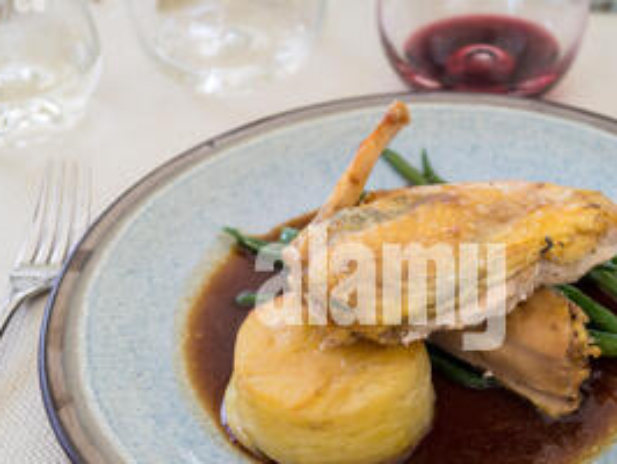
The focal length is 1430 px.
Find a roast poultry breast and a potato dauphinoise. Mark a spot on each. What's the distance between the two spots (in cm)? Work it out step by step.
Roast poultry breast: pixel (441, 247), depth ≈ 50.5 cm
Potato dauphinoise: pixel (325, 400), depth ≈ 49.7 cm
Gap across the image ≈ 6.8 cm
Depth gap = 50.5 − 49.7 = 0.8 cm
Straight-line distance = √(gap across the image² + depth gap²) = √(6.8² + 0.8²) = 6.8 cm
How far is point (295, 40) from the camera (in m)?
0.736
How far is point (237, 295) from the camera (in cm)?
58.4
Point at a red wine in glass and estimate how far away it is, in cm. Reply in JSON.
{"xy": [481, 56], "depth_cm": 68.4}
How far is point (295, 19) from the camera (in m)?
0.745
